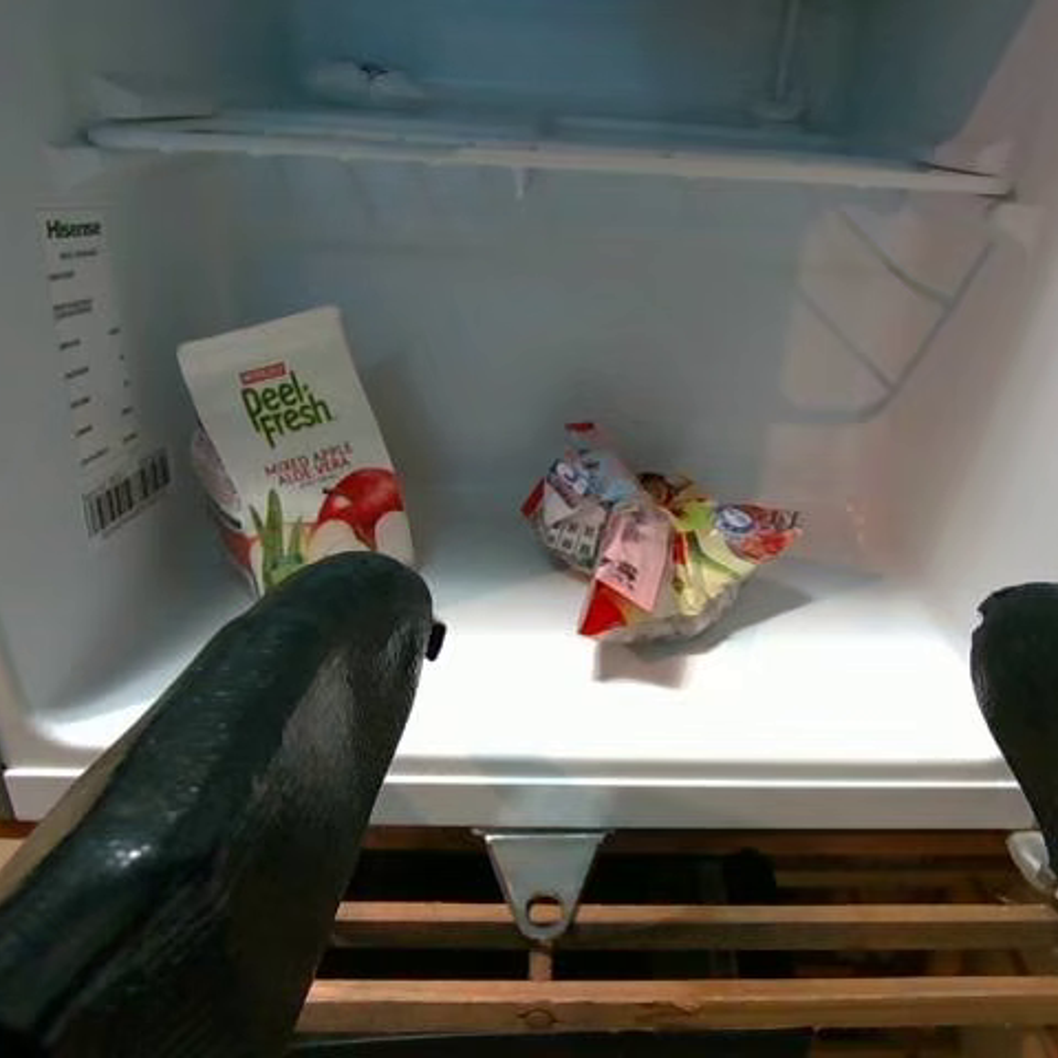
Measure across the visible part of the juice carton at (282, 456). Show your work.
Real size ≈ 7.2 cm
Edges: (203, 478), (380, 431)
Apparent size = √((380 − 203)² + (478 − 431)²) = 183 px
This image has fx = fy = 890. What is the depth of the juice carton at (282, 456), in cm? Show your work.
Distance from the camera = focal length × real size / apparent size = 890 × 7.2 / 183 = 35.0 cm
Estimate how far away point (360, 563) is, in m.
0.092
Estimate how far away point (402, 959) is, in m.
0.297
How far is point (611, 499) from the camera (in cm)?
38.4
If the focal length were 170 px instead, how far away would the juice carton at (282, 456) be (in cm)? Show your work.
Distance from the camera = focal length × real size / apparent size = 170 × 7.2 / 183 = 6.7 cm
